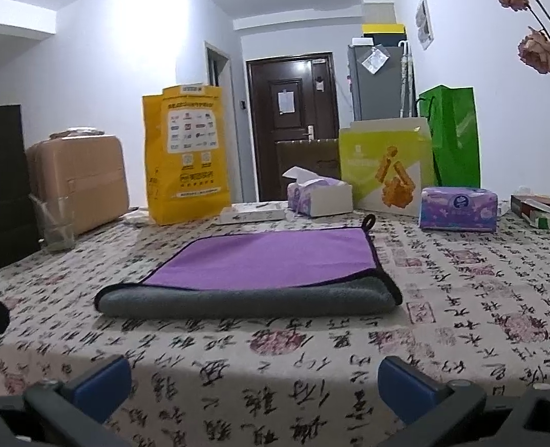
1. What's the z-distance of pixel (54,43) from the camera?
[a] 3.06 meters
[b] 1.53 meters
a
2. Compute the depth of the folded towel located at (255,275) in camera coordinates.
[a] 0.85 meters
[b] 0.44 meters
[c] 0.23 meters
[d] 1.64 meters
b
3. Find how much deeper pixel (491,156) is than pixel (340,270) in this image.
[a] 5.79 meters
[b] 3.16 meters
[c] 0.94 meters
[d] 1.72 meters
c
4. Compare the green-and-white box located at (387,171) with pixel (527,364): which one is closer to the camera?
[a] the green-and-white box located at (387,171)
[b] pixel (527,364)
b
